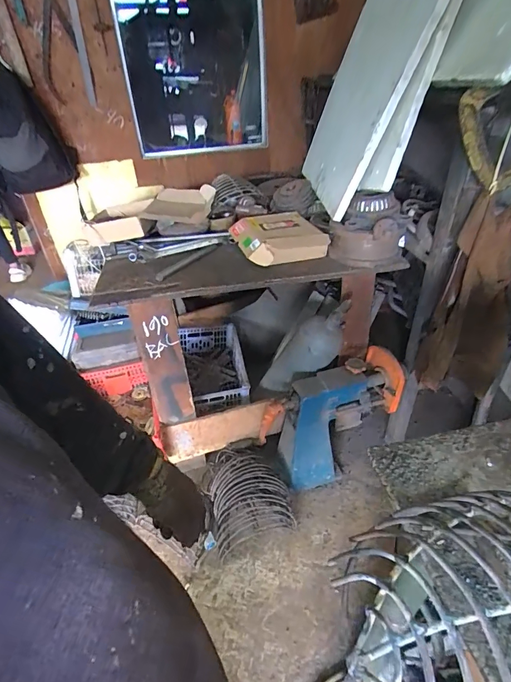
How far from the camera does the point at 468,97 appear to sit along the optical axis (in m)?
0.812

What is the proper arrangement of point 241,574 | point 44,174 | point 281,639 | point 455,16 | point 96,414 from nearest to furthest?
point 96,414 → point 455,16 → point 281,639 → point 241,574 → point 44,174

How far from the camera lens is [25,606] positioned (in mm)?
176

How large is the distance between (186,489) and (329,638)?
82.1 cm

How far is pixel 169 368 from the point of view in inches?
47.69

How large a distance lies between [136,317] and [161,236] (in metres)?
0.450

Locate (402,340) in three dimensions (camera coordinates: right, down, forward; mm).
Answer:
(576, -3, 1514)

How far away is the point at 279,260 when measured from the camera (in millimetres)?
1136

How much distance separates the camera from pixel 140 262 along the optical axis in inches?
50.92

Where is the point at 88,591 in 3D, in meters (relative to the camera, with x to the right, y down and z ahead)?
(-0.088, 0.131, 0.203)

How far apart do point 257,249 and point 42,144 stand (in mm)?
1031

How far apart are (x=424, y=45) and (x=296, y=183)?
1.925ft

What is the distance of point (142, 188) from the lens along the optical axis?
181.9cm

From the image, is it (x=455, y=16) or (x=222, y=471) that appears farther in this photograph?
(x=222, y=471)

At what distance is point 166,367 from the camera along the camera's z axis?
120.9 cm

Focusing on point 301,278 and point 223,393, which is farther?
point 223,393

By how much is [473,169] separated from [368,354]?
0.642m

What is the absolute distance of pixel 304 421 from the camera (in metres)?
1.294

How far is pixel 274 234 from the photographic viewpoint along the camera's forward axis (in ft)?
4.034

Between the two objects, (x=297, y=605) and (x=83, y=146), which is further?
(x=83, y=146)

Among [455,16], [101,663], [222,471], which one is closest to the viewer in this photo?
[101,663]

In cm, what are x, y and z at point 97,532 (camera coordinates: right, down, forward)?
(-9.1, 11.0, 22.2)

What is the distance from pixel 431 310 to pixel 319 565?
0.844 metres
